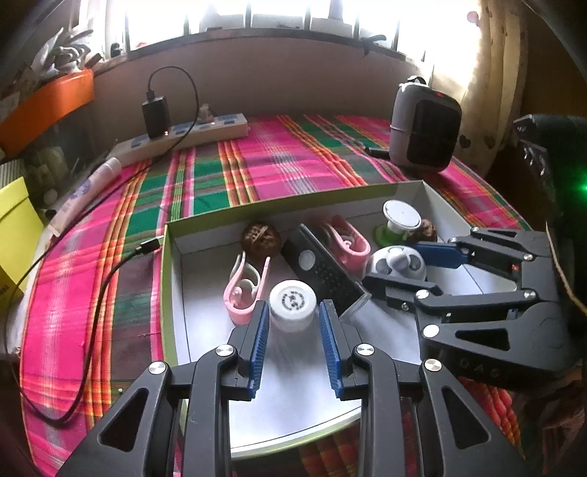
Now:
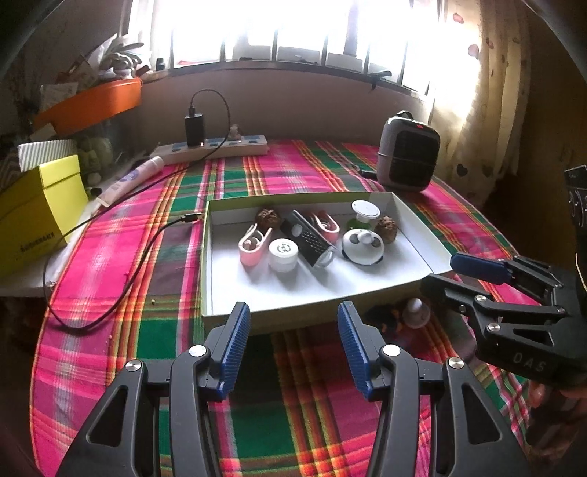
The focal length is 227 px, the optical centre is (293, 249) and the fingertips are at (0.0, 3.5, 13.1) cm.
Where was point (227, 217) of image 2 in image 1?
[200, 241]
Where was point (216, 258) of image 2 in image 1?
[191, 316]
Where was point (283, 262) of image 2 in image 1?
[295, 323]
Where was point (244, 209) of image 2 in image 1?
[223, 227]
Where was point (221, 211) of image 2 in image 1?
[190, 234]
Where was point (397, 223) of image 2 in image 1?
[435, 226]
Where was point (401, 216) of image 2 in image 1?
[438, 215]
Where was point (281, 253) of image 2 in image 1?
[291, 312]
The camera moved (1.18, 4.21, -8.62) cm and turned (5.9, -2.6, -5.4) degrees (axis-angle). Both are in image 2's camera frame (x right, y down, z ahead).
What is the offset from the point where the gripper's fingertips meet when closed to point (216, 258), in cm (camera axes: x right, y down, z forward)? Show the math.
Same point in image 1: (191, 316)
Lens distortion: large, but it has little effect on this depth
Without the rotation = (191, 316) rotated by (-5.9, 2.6, 5.4) degrees = (193, 331)
Parallax in y = 331 - 258 = 73 px
Pixels from centre = 331 - 249 = 82 px
Depth = (focal length · move down - pixels from centre · move ahead) / parallax = (227 · 4.21 - 82 · (-8.62)) / 73 = (955.67 - (-706.84)) / 73 = 1662.51 / 73 = 22.8 cm
Right of the camera ≈ -8.1 cm
Down from the camera ≈ 0.9 cm
From the fingertips = (right, down, depth) - fingertips = (-8.1, 0.9, 22.8) - (0.0, 3.5, 13.1) = (-8.1, -2.6, 9.7) cm
Is that point where the fingertips would close? no
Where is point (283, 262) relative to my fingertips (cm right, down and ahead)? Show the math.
Same point in image 1: (295, 323)
Lens distortion: small
Without the rotation = (295, 323) rotated by (-5.9, 2.6, 5.4) degrees = (297, 350)
Parallax in y = 350 - 262 = 88 px
Pixels from centre = 350 - 249 = 101 px
Depth = (focal length · move down - pixels from centre · move ahead) / parallax = (227 · 4.21 - 101 · (-8.62)) / 88 = (955.67 - (-870.62)) / 88 = 1826.29 / 88 = 20.8 cm
Right of the camera = (x - centre x) · depth / focal length = (283 - 293) · 20.8 / 227 = -0.9 cm
Down from the camera = (y - centre y) · depth / focal length = (262 - 249) · 20.8 / 227 = 1.2 cm
From the fingertips = (right, down, depth) - fingertips = (-0.9, 1.2, 20.8) - (0.0, 3.5, 13.1) = (-0.9, -2.3, 7.7) cm
Is that point where the fingertips would close? no
